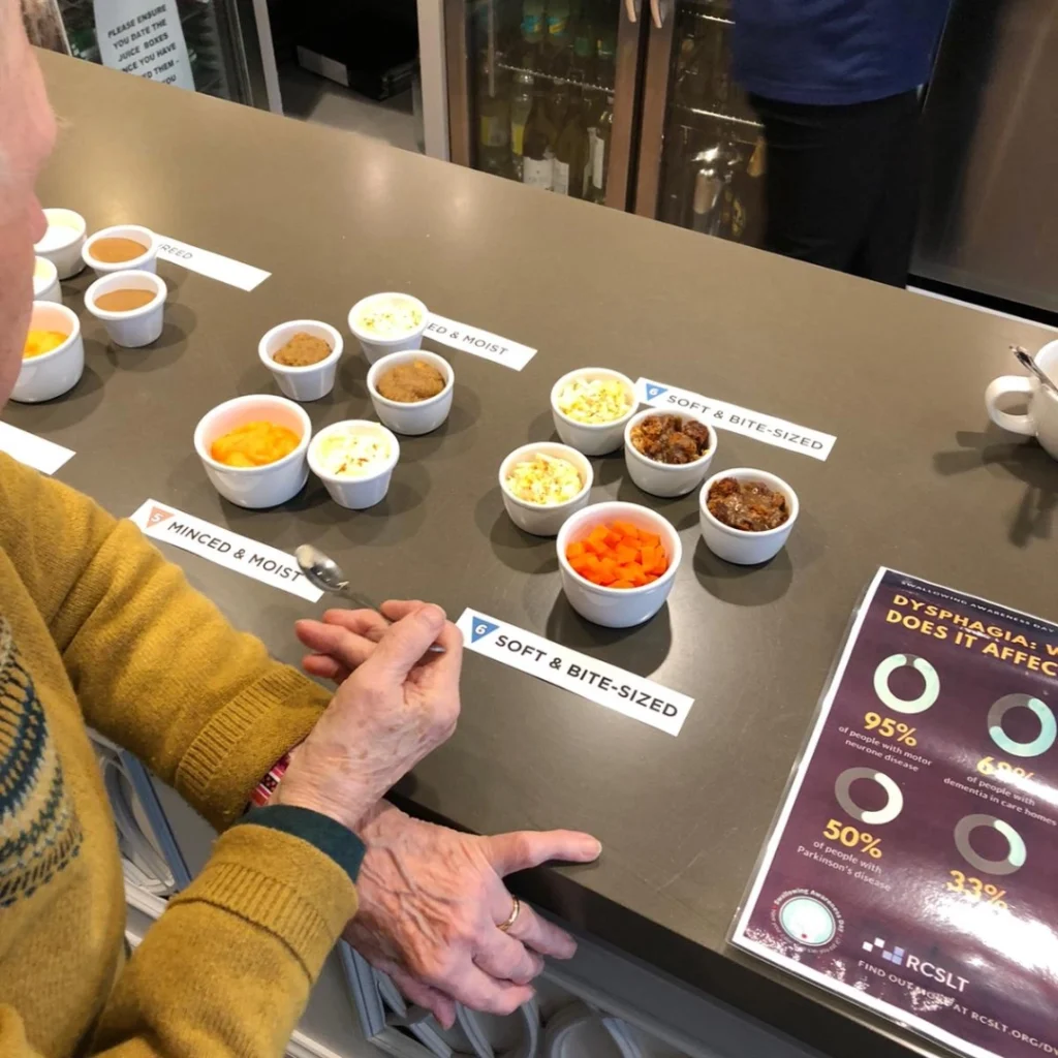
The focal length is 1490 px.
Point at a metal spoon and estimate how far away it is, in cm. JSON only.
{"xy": [336, 580], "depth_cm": 108.0}
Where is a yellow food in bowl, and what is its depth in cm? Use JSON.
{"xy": [254, 444], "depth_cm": 114.3}
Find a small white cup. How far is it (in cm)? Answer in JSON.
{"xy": [617, 598], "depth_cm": 102.9}
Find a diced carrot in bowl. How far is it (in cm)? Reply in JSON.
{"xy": [619, 557], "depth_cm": 105.7}
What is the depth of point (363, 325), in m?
1.256
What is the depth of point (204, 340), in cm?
129.0
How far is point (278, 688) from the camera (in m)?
1.010
